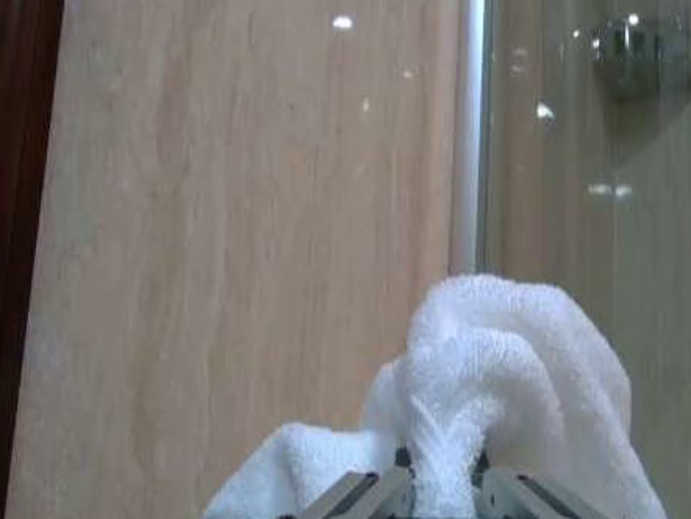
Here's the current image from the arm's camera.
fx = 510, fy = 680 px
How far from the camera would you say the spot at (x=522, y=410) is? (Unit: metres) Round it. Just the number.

0.19

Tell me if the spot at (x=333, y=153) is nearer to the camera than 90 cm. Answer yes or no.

yes

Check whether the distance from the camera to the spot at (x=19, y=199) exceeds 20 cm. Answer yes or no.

yes

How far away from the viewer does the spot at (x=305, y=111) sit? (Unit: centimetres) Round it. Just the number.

55

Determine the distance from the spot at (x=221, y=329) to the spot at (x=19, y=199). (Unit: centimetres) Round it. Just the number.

17

